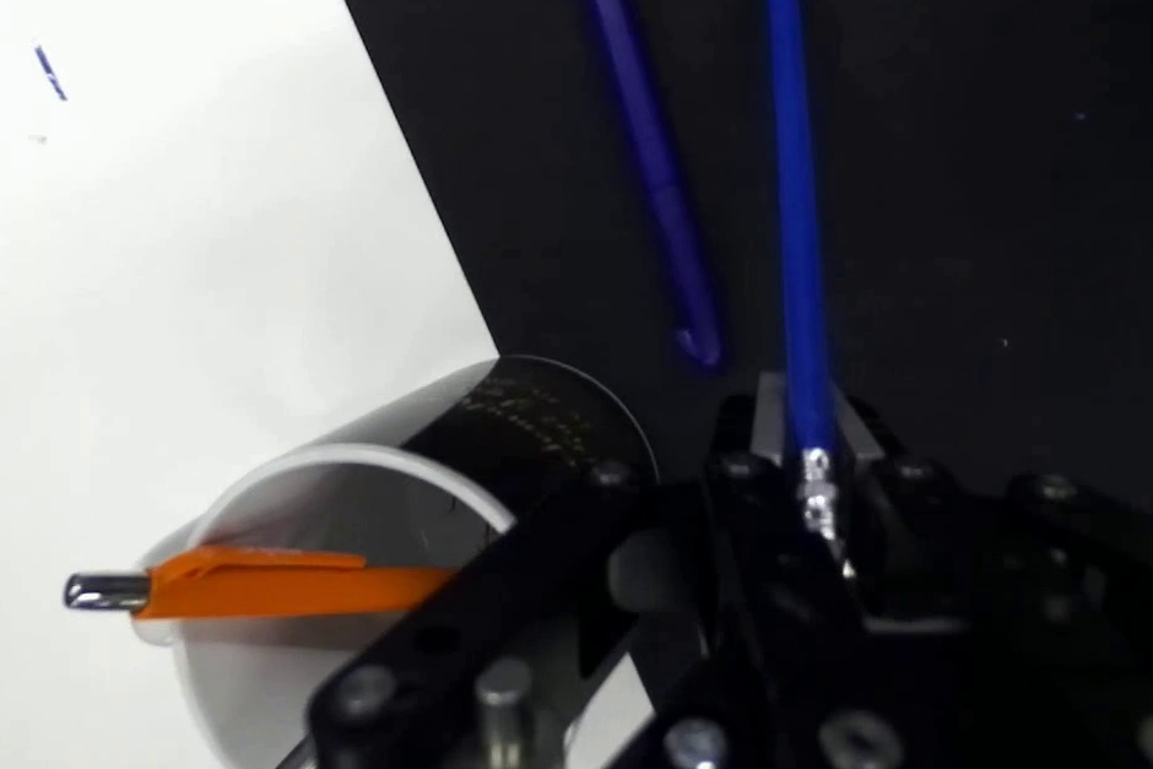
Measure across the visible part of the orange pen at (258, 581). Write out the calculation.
Physical size ≈ 1.4 cm
Edges: (258, 549), (259, 616)
Apparent size = √((259 − 258)² + (616 − 549)²) = 67 px
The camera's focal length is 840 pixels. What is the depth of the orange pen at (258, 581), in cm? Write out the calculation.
Distance = focal length × physical size ÷ apparent size = 840 × 1.4 ÷ 67 = 17.6 cm
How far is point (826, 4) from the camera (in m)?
0.227
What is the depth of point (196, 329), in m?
0.277
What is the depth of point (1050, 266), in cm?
22.6
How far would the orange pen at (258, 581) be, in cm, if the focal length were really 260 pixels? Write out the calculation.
Distance = focal length × physical size ÷ apparent size = 260 × 1.4 ÷ 67 = 5.4 cm
